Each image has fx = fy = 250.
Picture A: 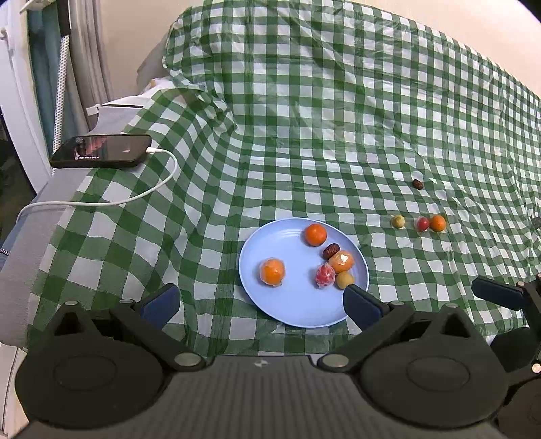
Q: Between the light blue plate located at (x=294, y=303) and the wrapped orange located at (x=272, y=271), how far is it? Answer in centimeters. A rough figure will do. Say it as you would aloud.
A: six centimetres
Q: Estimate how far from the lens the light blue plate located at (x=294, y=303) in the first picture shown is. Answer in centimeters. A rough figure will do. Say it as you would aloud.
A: thirty-four centimetres
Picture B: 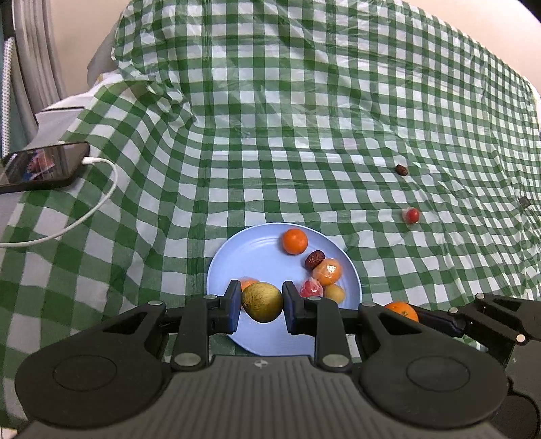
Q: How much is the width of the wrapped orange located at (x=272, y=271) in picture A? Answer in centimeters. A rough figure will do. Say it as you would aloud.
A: four centimetres
